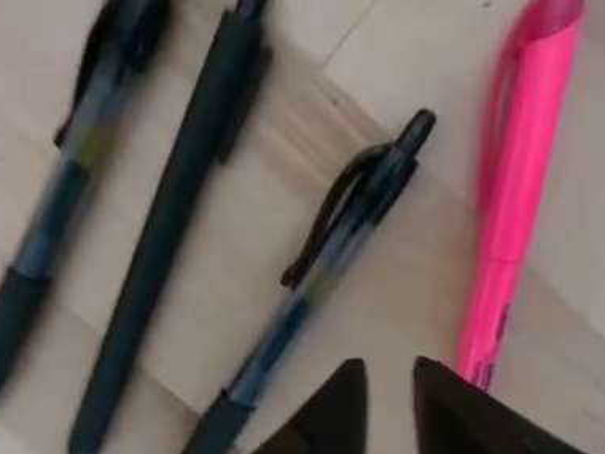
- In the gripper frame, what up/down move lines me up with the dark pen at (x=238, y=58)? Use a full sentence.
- The gripper's vertical error to the dark pen at (x=238, y=58), expressed in its own frame, is 6.4cm up.
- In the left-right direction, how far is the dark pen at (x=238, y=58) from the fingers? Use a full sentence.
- The side offset from the fingertips to the dark pen at (x=238, y=58) works out to 3.4cm left.
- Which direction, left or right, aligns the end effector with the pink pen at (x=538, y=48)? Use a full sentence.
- To grasp the pink pen at (x=538, y=48), the jaws have to slide right.
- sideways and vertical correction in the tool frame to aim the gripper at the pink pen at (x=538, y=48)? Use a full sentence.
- Aligning the claw with the pink pen at (x=538, y=48) in gripper coordinates takes 3.4cm right and 6.6cm up.
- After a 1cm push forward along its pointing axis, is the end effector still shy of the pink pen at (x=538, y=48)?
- Yes.
